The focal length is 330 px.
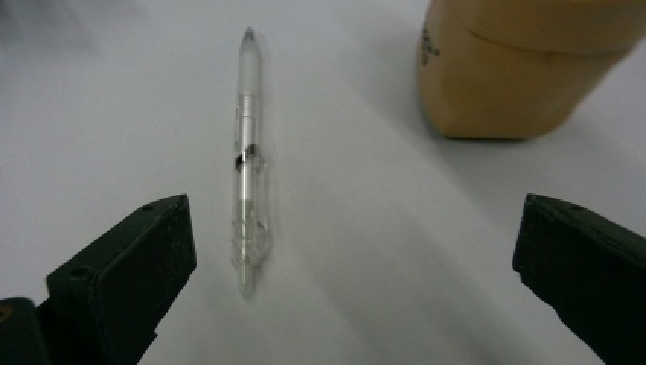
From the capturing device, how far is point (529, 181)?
14.5cm

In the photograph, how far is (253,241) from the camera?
0.145 meters

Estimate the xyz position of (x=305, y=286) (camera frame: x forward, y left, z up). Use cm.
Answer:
(13.5, 0.7, -4.3)

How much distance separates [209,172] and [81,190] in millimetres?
65

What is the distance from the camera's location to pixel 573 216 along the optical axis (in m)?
0.071

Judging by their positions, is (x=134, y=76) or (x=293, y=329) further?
(x=134, y=76)

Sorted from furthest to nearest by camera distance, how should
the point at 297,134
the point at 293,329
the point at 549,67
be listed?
the point at 297,134 > the point at 293,329 > the point at 549,67

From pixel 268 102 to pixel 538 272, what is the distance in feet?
0.466

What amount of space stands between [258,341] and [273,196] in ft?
0.199

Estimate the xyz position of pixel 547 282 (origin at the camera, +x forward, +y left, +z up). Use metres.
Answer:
(0.078, -0.053, -0.024)

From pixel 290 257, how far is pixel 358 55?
0.118 m

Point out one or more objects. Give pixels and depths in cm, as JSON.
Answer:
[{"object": "pen", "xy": [249, 160], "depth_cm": 16.3}, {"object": "cup", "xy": [526, 69], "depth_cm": 10.5}]

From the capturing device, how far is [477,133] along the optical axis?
0.477ft

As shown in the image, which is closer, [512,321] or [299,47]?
[512,321]

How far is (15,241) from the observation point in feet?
0.508

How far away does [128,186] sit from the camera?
0.162 m

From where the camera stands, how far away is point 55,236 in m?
0.154

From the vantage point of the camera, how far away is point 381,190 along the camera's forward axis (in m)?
0.150
